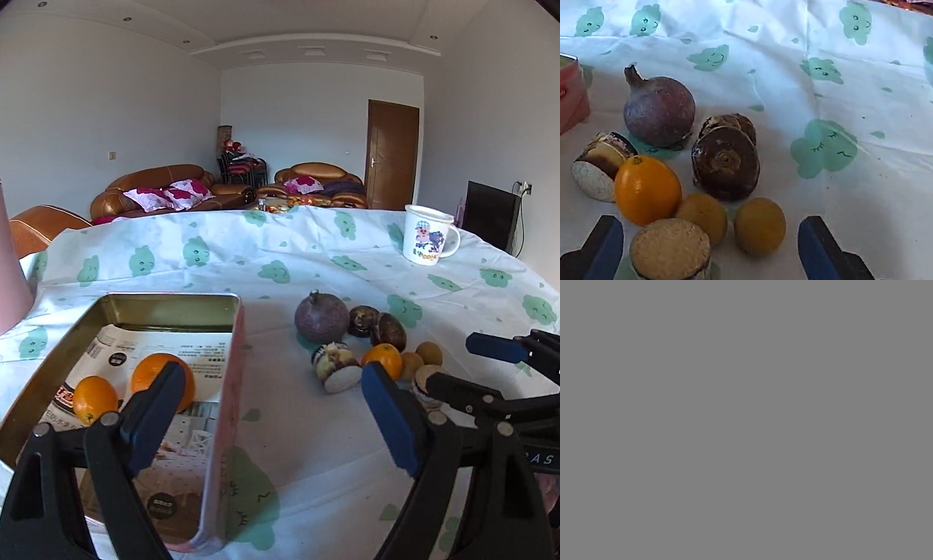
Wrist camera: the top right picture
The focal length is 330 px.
Straight-line distance, the purple round fruit at [659, 105] to the cut stub at [671, 266]: 109 millimeters.
Side to side, the width of the purple round fruit at [659, 105] is about 45 millimeters.
Comparing how far the cut stub at [671, 266] and the purple round fruit at [659, 105] are from the camera, the farther is the purple round fruit.
